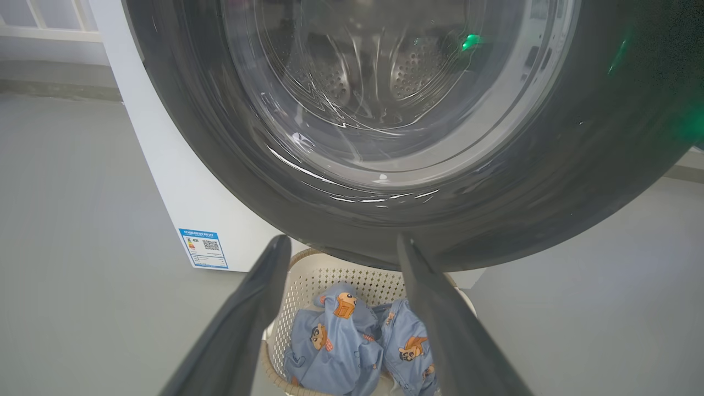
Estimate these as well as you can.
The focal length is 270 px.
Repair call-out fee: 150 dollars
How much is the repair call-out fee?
The repair call-out fee is 150 dollars.
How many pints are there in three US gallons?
24 pints
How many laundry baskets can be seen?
There is one laundry basket.
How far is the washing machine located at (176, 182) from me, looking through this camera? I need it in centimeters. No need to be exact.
~39 cm
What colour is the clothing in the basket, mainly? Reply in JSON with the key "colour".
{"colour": "blue"}
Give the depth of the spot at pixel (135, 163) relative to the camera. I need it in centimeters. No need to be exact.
~78 cm
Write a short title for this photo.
Laundry Basket Below a Front Loader
